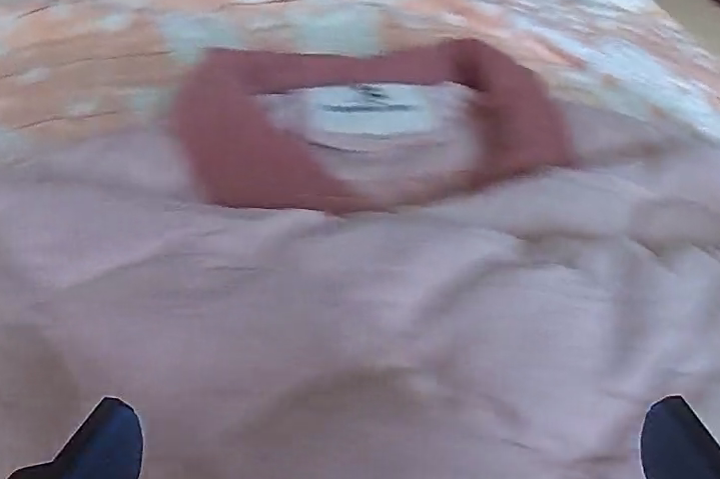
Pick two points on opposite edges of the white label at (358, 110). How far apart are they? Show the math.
Actual size ≈ 7.7 cm
Endpoints: (307, 110), (433, 110)
Size in pixels = 433 − 307 = 126 px
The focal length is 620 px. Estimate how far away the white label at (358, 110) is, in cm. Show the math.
Distance from the camera = focal length × actual size / size in pixels = 620 × 7.7 / 126 = 37.9 cm
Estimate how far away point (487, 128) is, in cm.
37.0
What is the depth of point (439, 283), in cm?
20.6
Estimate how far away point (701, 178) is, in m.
0.310
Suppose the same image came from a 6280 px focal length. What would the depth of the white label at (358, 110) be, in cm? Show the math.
Distance from the camera = focal length × actual size / size in pixels = 6280 × 7.7 / 126 = 383.8 cm
